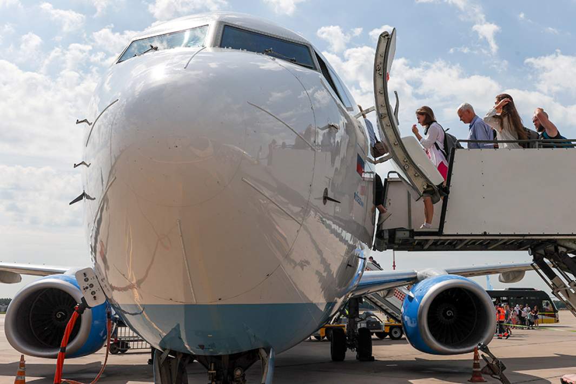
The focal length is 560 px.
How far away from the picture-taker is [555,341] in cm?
1855

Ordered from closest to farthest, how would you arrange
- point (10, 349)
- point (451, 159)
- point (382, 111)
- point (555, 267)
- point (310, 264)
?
point (310, 264)
point (382, 111)
point (451, 159)
point (555, 267)
point (10, 349)

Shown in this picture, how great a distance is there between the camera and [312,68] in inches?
198

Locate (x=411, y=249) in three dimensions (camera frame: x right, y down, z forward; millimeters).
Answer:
(1694, 784, 7727)

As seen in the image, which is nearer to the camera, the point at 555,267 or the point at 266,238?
the point at 266,238

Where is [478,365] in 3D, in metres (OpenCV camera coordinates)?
(2.78, 2.53, 8.20)

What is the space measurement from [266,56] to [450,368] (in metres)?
7.74

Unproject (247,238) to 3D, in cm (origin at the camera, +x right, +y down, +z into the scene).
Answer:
(-25, 29, 346)

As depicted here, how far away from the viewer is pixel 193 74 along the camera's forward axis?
3496mm

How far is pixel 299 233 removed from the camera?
12.4ft

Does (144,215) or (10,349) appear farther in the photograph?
(10,349)

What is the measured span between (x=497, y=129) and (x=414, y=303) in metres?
3.09

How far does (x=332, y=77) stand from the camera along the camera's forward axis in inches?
219

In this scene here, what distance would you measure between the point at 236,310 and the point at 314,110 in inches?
59.6

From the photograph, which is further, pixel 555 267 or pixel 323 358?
pixel 323 358

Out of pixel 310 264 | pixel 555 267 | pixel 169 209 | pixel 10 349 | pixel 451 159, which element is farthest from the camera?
pixel 10 349

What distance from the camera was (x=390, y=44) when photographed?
4.86m

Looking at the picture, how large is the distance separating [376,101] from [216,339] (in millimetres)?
2446

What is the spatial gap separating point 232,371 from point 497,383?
529cm

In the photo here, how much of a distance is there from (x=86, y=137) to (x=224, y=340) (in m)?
1.76

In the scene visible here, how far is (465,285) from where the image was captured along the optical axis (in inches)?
326

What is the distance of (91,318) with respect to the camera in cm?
815

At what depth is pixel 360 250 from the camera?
5547 millimetres
